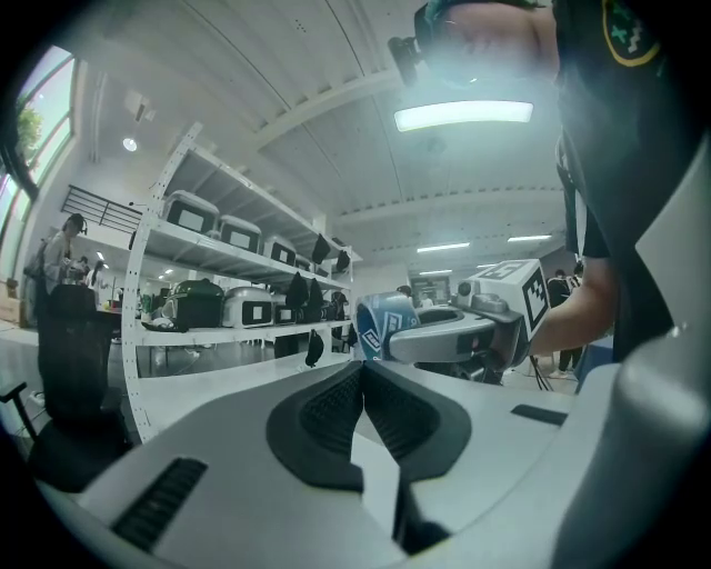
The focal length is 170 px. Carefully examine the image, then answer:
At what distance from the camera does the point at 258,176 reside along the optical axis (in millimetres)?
1600

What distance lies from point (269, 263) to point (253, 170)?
1.426 metres

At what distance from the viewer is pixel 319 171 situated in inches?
76.31

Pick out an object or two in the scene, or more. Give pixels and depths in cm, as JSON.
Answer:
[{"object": "roll", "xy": [382, 326], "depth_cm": 15.5}]

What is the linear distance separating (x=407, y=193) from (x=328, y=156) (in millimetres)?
1343

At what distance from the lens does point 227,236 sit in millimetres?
782

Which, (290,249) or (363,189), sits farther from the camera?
(363,189)

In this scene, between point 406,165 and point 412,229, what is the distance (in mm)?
1774

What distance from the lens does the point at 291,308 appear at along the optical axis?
111.1cm

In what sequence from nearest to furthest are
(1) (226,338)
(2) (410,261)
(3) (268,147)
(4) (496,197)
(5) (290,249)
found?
(1) (226,338)
(5) (290,249)
(3) (268,147)
(4) (496,197)
(2) (410,261)

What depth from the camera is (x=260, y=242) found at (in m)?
0.985

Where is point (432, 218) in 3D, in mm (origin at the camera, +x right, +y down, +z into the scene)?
(1450, -1249, 3010)

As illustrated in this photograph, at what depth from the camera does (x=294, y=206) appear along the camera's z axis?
2282 millimetres

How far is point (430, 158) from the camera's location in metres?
1.697

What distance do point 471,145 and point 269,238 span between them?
2.347 metres

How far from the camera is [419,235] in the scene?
3.746m

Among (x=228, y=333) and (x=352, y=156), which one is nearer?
(x=228, y=333)

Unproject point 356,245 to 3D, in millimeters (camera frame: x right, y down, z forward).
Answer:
(-65, -968, 4302)
